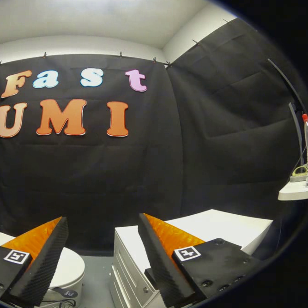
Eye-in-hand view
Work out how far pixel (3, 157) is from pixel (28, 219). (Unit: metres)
Looks like 0.627 metres.
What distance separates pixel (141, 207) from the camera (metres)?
Roughly 1.105 metres from the viewpoint.
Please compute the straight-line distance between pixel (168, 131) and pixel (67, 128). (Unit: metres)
That's roughly 0.808 metres.
